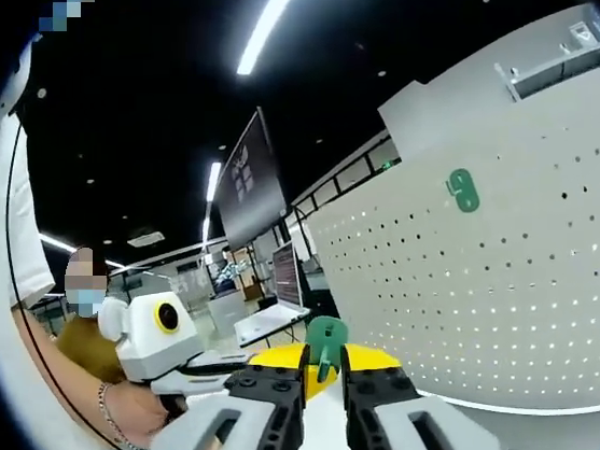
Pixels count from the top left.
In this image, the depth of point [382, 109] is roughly 2.708 m.
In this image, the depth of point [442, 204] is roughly 0.210 m.
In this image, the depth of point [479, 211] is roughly 0.172 m.
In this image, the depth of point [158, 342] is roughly 0.131 m.
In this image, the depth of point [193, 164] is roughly 2.997 m.
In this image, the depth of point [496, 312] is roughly 0.164 m.
